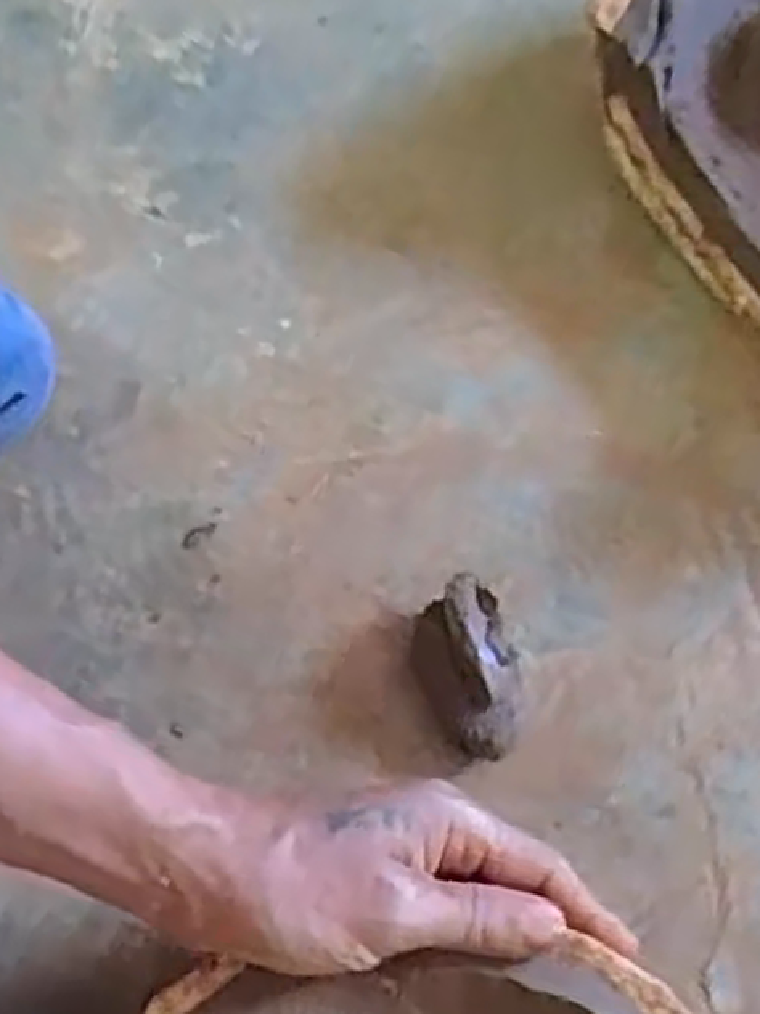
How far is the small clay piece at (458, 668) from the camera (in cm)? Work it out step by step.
Endpoints: (445, 587), (503, 756)
Actual size: about 7.3 cm
Apparent size = sqrt((503 - 445)^2 + (756 - 587)^2) = 179 px
Focal length: about 1190 px
Depth = focal length * actual size / apparent size = 1190 * 7.3 / 179 = 48.5 cm
